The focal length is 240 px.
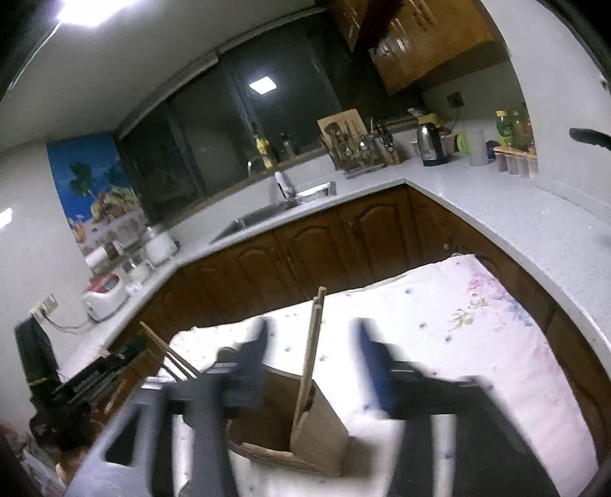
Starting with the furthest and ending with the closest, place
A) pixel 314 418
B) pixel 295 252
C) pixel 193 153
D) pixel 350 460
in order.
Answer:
pixel 193 153
pixel 295 252
pixel 350 460
pixel 314 418

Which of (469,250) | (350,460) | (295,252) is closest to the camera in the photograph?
(350,460)

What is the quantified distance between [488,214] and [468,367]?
0.40 m

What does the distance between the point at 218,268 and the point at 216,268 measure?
12 millimetres

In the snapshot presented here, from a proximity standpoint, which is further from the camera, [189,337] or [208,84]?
[208,84]

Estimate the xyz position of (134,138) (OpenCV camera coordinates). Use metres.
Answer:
(-1.738, -1.226, 1.610)

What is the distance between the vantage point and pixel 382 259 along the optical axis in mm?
1243

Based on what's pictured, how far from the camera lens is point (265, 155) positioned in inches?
60.25

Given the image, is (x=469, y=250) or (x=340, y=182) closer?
(x=469, y=250)

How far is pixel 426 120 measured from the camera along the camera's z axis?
3.823ft

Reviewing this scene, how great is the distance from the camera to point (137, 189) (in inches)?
71.01

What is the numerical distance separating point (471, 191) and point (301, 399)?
2.468 feet

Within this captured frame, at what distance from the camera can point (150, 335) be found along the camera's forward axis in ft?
0.71

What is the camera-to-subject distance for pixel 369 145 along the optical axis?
1.31 meters

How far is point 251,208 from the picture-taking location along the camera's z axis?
1.73m

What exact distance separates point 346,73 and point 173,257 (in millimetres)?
1938

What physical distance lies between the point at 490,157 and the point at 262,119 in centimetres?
157.4

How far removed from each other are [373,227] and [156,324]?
1.29 metres

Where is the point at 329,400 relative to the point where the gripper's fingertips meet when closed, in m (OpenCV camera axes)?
(0.028, 0.165, 0.169)

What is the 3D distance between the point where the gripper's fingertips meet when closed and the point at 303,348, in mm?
302

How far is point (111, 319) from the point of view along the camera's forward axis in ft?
3.07

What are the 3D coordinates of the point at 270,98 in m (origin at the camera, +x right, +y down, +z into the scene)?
(-0.300, -1.265, 1.490)

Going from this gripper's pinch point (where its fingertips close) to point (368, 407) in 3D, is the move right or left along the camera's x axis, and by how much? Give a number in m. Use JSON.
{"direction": "right", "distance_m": 0.078}

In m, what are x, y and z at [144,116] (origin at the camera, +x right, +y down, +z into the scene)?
(-1.567, -1.376, 1.484)

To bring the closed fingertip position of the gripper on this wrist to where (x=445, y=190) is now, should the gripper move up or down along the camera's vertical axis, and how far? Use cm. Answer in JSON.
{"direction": "up", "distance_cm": 27.7}

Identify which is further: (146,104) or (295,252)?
(146,104)

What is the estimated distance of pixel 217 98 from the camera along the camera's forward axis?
4.909 feet
